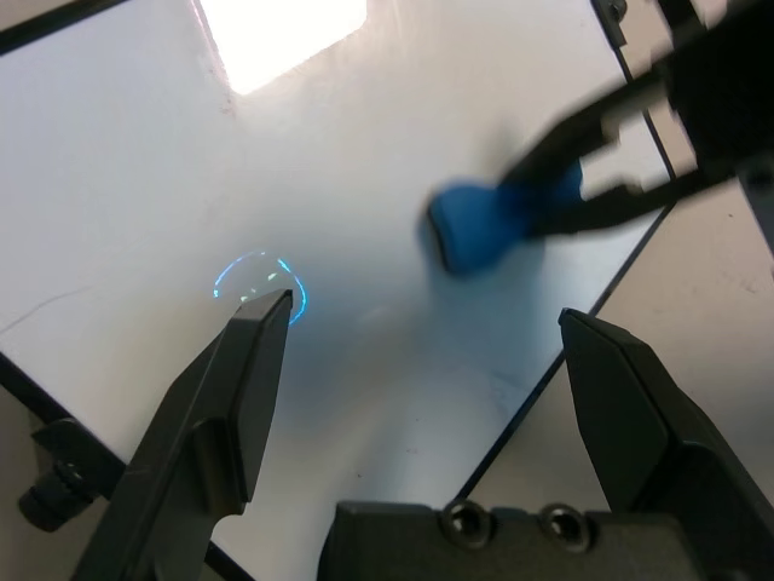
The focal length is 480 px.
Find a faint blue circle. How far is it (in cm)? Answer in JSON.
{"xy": [256, 282], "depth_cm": 16.4}
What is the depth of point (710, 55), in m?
0.135
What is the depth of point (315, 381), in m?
0.174
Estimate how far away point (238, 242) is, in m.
0.162
